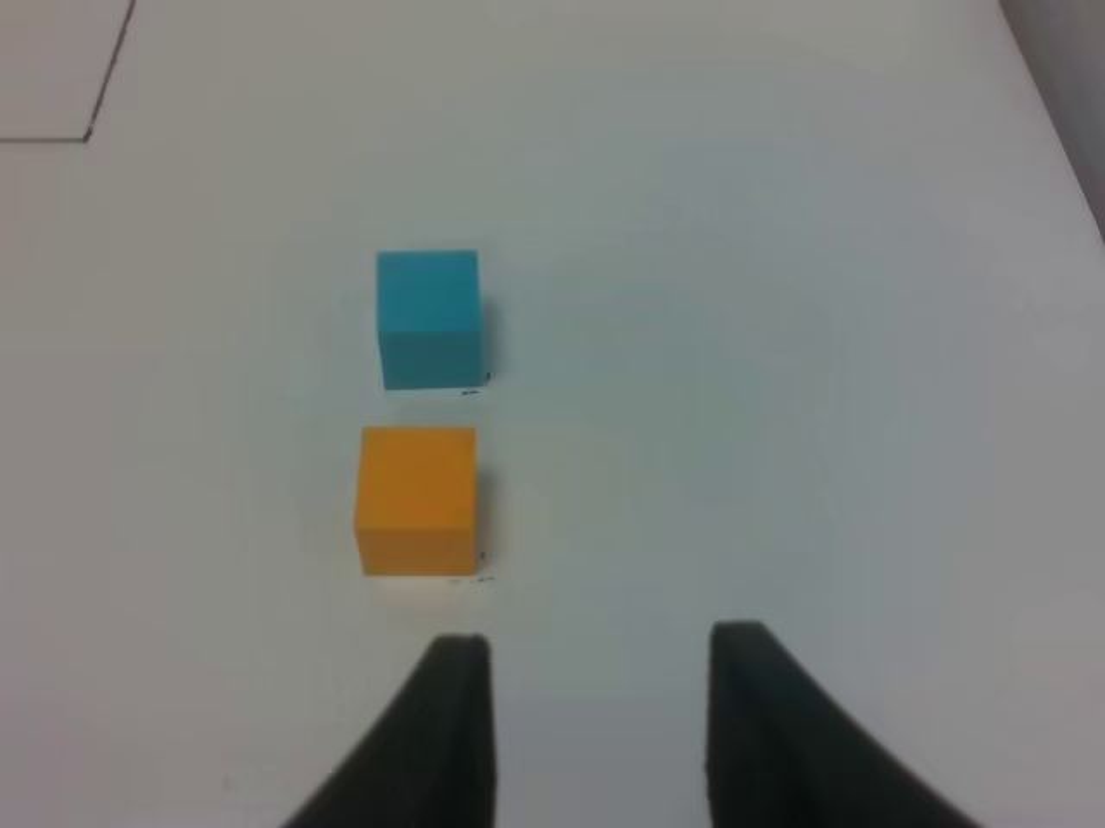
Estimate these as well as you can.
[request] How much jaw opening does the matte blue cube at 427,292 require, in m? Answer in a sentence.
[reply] From the image, the width of the matte blue cube at 427,292 is estimated at 0.039 metres.
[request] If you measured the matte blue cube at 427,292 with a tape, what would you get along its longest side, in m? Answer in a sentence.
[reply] At its longest, the matte blue cube at 427,292 measures roughly 0.055 metres.
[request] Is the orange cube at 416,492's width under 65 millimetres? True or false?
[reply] true
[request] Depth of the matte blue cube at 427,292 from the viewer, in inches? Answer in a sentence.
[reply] The estimated depth of the matte blue cube at 427,292 from the camera is 16.3 inches.
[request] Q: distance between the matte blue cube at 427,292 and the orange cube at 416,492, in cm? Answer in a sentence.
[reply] The matte blue cube at 427,292 and the orange cube at 416,492 are 9.1 centimetres apart.
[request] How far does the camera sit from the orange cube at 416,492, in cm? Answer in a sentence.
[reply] Measured from the camera, the orange cube at 416,492 is 36.2 centimetres away.
